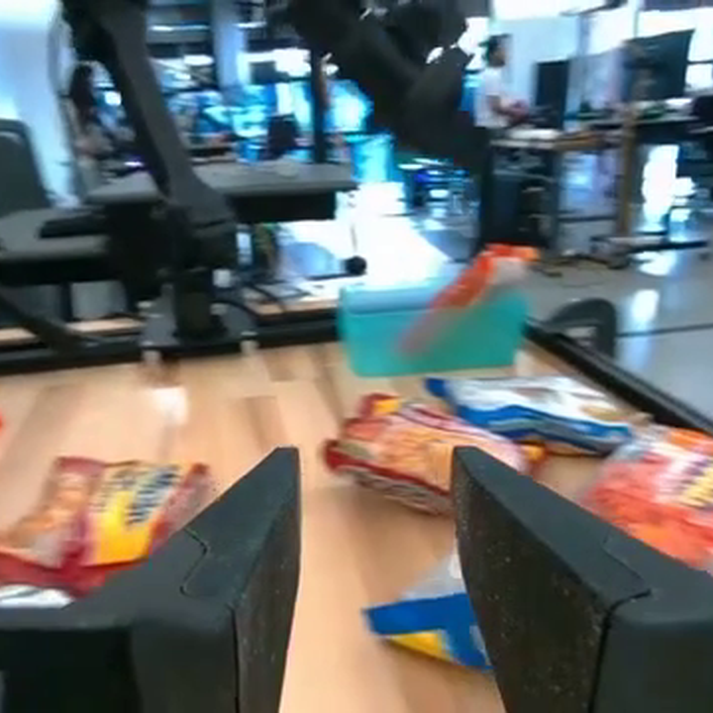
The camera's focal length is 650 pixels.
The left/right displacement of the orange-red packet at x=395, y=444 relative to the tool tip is 3.6 cm to the right.
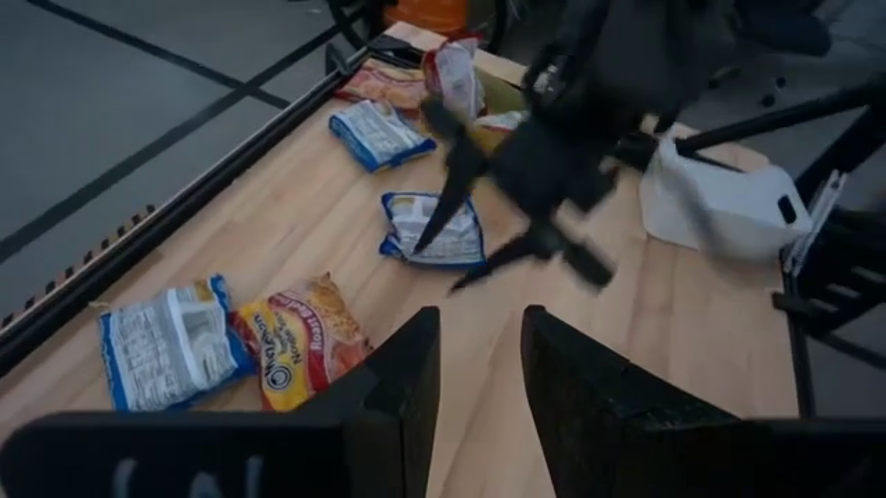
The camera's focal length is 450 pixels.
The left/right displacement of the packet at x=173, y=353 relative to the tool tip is 24.8 cm to the left.
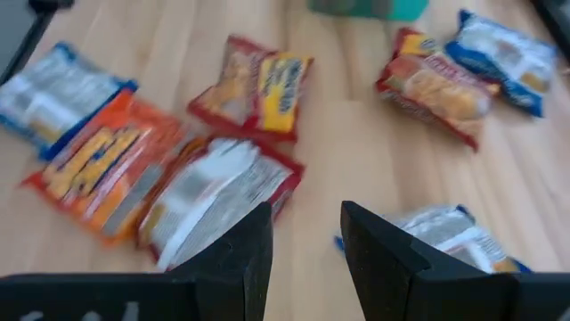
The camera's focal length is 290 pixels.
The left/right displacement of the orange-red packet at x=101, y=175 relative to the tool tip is 17.4 cm to the left.
